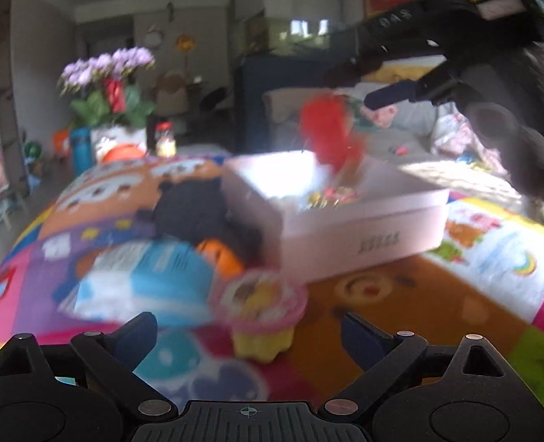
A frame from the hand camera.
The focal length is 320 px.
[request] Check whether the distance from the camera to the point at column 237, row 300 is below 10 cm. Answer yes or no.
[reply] no
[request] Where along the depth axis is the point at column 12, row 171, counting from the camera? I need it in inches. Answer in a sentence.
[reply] The distance from the camera to the point at column 12, row 171 is 77.2 in.
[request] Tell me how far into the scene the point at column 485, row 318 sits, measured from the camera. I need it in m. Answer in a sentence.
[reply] The estimated depth of the point at column 485, row 318 from the camera is 0.215 m.
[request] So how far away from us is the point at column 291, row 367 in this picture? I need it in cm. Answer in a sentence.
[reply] Looking through the camera, the point at column 291, row 367 is about 18.6 cm away.
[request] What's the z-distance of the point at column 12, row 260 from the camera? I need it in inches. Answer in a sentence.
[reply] In this image, the depth of the point at column 12, row 260 is roughly 11.8 in.
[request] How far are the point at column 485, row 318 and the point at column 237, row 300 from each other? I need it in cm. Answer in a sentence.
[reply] The 3D distance between the point at column 485, row 318 and the point at column 237, row 300 comes to 20.9 cm.
